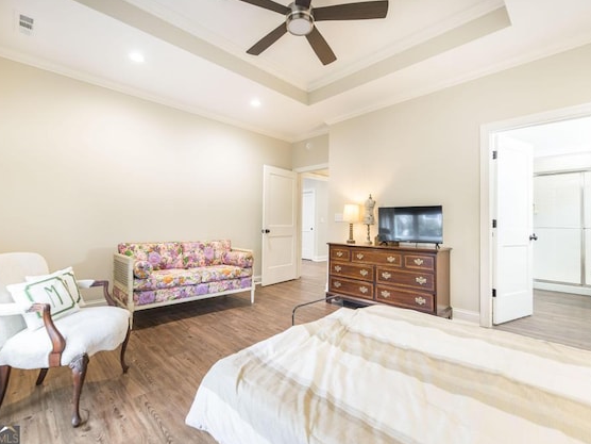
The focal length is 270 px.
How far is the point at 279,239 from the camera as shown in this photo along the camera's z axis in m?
5.10

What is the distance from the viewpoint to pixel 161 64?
2.99 m

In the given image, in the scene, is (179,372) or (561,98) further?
(561,98)

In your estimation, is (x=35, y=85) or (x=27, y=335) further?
(x=35, y=85)

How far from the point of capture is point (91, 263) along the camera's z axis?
10.8 ft

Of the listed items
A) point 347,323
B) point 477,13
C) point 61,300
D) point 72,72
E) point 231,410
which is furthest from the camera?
point 72,72

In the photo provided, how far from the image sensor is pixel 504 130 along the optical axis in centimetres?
289

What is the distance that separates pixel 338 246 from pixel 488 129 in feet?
6.97

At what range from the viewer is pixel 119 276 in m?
3.12

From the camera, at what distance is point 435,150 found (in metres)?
3.34

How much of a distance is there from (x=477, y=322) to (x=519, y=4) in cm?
290

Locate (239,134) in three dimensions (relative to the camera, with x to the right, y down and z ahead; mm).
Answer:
(-964, -1506, 4713)

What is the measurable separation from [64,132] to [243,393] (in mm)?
3637

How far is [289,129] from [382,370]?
15.2 feet

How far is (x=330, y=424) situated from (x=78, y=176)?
374 cm

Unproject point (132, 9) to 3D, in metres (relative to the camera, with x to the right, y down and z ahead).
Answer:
(-1.46, -1.90, 2.42)

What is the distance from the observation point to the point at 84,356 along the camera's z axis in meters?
1.57

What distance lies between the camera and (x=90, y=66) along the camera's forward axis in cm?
306

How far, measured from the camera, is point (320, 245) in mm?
8255

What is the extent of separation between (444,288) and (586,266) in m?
3.23

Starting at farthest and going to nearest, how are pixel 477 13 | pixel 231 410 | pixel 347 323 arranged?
1. pixel 477 13
2. pixel 347 323
3. pixel 231 410

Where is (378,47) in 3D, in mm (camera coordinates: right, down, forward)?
(933, -1951, 3069)

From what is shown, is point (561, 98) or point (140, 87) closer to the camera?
point (561, 98)
